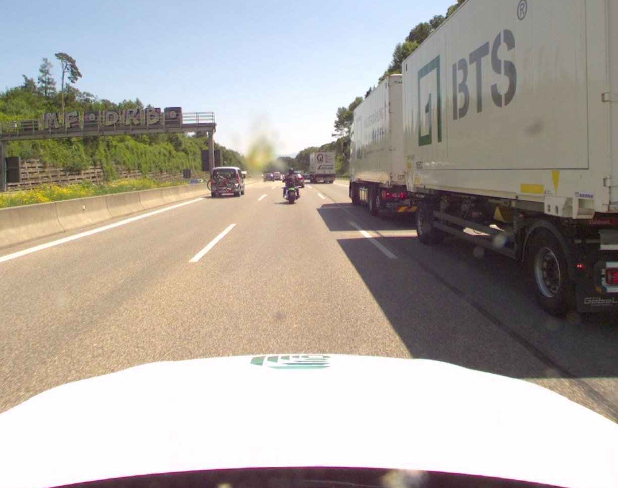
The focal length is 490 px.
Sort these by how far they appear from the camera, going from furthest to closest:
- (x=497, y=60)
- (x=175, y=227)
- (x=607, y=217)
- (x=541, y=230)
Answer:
1. (x=175, y=227)
2. (x=541, y=230)
3. (x=497, y=60)
4. (x=607, y=217)

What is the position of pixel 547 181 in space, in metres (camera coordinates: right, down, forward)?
(2.40, -0.65, 5.05)

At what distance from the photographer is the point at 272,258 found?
28.6ft

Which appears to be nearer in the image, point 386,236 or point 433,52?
point 433,52

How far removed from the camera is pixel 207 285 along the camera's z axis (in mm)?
6696

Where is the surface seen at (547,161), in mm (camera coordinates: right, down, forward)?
(2392, -844, 5016)

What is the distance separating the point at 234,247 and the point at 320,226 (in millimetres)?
4115

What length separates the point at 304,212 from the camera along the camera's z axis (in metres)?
18.0

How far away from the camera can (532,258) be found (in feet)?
18.6

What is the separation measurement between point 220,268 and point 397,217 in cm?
748

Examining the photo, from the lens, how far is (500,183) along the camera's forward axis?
245 inches

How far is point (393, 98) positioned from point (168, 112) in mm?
35678

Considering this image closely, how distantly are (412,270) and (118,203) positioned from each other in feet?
41.8

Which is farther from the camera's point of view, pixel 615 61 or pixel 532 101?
pixel 532 101

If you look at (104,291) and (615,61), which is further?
(104,291)

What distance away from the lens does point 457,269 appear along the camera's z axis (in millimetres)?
7687

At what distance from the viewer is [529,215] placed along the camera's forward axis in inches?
253

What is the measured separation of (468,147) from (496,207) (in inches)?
43.2

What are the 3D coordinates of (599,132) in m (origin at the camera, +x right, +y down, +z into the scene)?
(2.44, -0.94, 4.18)

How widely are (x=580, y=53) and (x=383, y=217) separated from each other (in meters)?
11.4

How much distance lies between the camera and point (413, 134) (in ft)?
33.8

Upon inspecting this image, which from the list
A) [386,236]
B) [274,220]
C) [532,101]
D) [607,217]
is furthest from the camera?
[274,220]

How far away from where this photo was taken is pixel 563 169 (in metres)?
4.75
